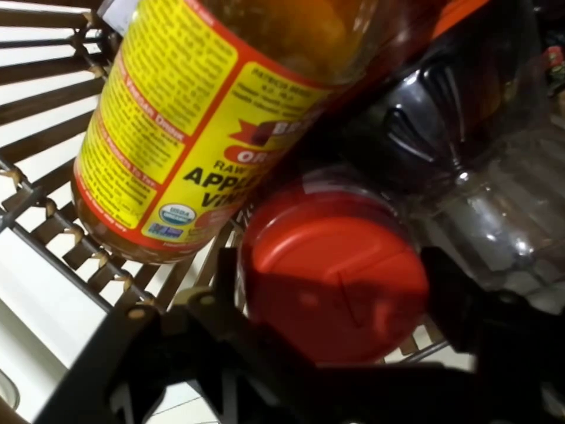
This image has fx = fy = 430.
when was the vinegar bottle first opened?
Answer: The photo doesn't show when it was opened.
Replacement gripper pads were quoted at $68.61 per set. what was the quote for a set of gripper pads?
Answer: The quote was $68.61 per set.
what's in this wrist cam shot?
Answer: A dark gripper is at a red-lidded container in a slatted basket, with a yellow-labelled apple vinegar bottle and some clear and dark plastic items around it.
How far into the scene is point column 384, row 88, counting from the camera? Reply in plain English.
Answer: 6.4 inches.
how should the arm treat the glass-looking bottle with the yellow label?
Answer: Grip gently, keep upright, don't knock it.
What distance separates the apple vinegar bottle at pixel column 171, row 135 from the camera? Reply in plain English.
Answer: It's 5.2 inches away.
